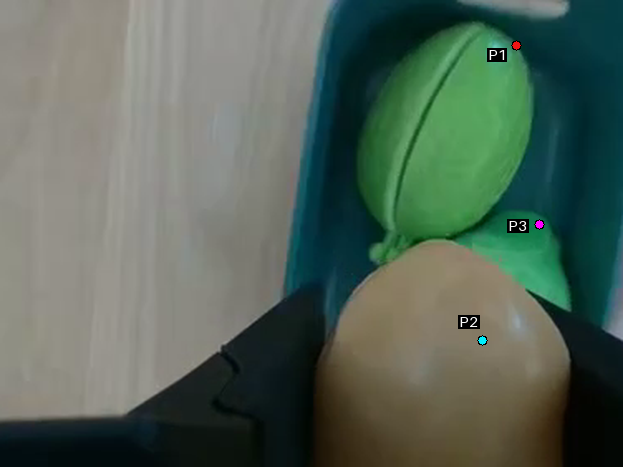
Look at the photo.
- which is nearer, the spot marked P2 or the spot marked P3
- the spot marked P2
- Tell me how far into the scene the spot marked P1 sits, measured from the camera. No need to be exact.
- 0.16 m
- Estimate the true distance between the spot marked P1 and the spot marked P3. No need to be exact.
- 0.06 m
